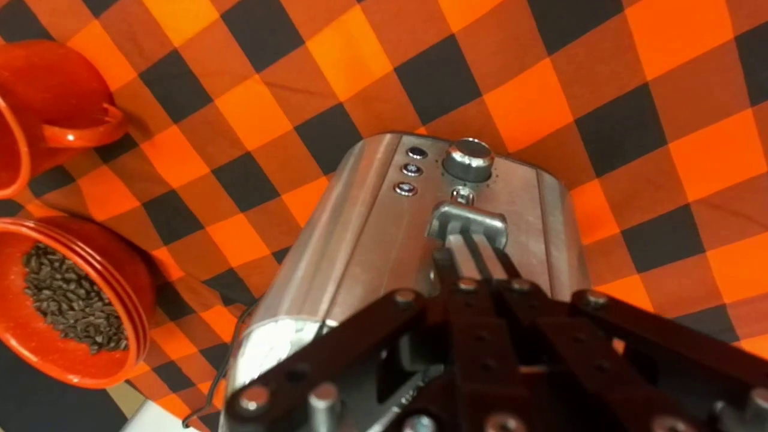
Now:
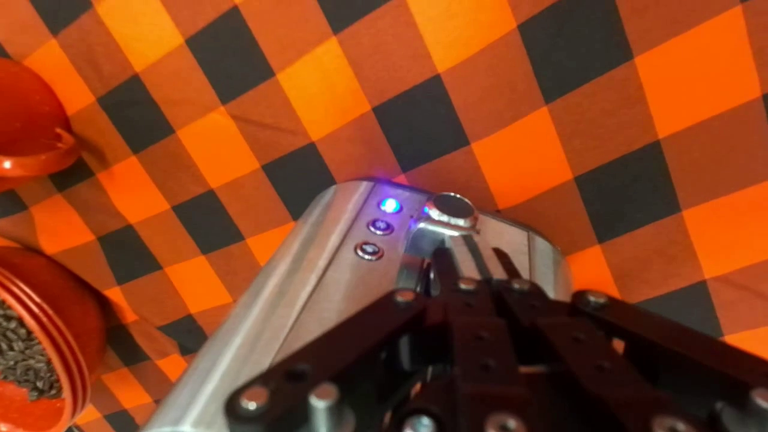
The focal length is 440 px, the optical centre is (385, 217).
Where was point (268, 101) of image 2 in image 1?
[299, 67]
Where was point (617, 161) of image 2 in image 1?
[611, 103]
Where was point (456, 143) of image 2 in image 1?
[470, 95]
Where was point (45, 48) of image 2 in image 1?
[87, 29]
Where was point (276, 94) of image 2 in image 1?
[306, 60]
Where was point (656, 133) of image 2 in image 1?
[645, 76]
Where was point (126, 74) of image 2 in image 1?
[165, 49]
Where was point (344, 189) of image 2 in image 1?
[371, 144]
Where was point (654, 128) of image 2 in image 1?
[643, 71]
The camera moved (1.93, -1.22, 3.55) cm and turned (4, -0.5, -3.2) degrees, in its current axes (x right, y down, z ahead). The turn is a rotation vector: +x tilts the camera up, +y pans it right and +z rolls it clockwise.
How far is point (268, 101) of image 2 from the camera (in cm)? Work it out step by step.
Match in image 1: (299, 67)
Lens distortion: small
Without the rotation = (299, 67) rotated by (-4, 0.5, 3.2) degrees = (312, 96)
Disparity in x = 312 - 268 = 44 px
Pixels from centre = 312 - 385 = -73 px
Depth = (focal length × move right - pixels from centre × move ahead) / disparity = (440 × 1.93 - (-73) × 3.55) / 44 = (849.2 - (-259.15)) / 44 = 1108.35 / 44 = 25.2 cm
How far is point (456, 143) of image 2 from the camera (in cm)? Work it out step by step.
Match in image 1: (470, 95)
Lens distortion: small
Without the rotation = (470, 95) rotated by (-4, 0.5, 3.2) degrees = (478, 132)
Disparity in x = 478 - 456 = 22 px
Pixels from centre = 478 - 385 = 93 px
Depth = (focal length × move right - pixels from centre × move ahead) / disparity = (440 × 1.93 - 93 × 3.55) / 22 = (849.2 - 330.15) / 22 = 519.05 / 22 = 23.6 cm
